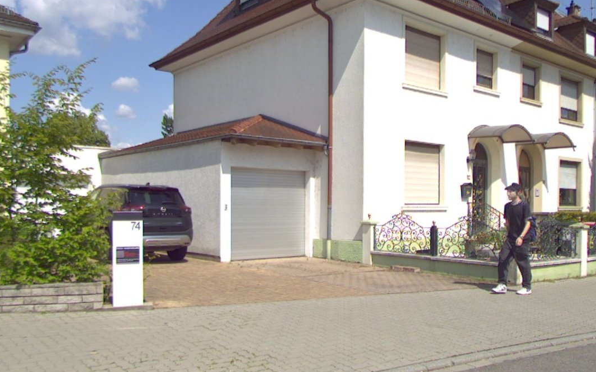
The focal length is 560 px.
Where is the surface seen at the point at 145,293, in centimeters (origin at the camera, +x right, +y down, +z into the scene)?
(-225, 152, 809)

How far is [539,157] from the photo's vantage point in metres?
18.3

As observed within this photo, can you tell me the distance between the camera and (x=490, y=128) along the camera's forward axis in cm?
1541

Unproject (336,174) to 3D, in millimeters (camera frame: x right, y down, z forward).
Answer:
(929, -261, 13570)

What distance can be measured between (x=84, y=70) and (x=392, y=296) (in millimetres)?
5229

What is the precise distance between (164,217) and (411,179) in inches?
248

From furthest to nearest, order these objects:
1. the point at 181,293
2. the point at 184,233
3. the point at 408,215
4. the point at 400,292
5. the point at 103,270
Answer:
the point at 408,215 → the point at 184,233 → the point at 400,292 → the point at 181,293 → the point at 103,270

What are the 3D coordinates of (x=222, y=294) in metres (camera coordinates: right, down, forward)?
(-1.13, 1.57, 8.25)

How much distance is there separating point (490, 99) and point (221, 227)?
886 centimetres

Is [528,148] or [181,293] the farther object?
[528,148]

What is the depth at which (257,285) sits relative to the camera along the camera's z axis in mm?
9137

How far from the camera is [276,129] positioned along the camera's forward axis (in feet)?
45.3

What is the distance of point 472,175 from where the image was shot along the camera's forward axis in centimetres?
1560

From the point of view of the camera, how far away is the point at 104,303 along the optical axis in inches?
268

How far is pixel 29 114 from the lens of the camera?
6647 mm

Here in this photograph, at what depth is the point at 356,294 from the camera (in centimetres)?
844

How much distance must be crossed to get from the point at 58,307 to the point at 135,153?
995 centimetres

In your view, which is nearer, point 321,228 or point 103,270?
point 103,270

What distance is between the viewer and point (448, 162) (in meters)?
15.0

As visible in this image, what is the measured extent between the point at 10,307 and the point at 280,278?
15.4 ft

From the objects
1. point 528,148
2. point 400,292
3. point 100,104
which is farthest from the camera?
point 528,148

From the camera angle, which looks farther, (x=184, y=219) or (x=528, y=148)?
(x=528, y=148)

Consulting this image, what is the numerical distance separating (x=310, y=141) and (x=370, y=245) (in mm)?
2820
